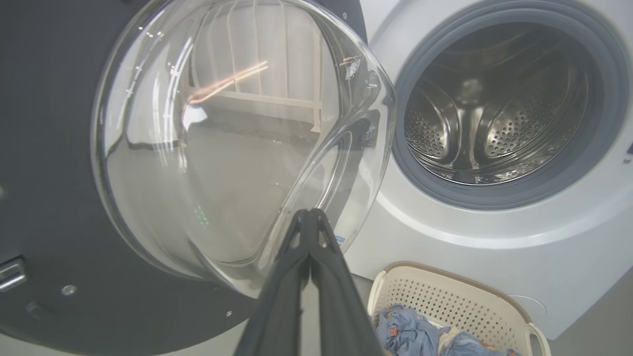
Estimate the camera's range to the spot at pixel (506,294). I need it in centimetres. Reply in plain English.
The spot at pixel (506,294) is at a depth of 46.6 centimetres.
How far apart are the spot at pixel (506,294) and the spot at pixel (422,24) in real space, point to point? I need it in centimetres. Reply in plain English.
The distance from the spot at pixel (506,294) to the spot at pixel (422,24) is 51.3 centimetres.
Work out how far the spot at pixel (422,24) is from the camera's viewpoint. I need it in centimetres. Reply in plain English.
The depth of the spot at pixel (422,24) is 34.7 centimetres.
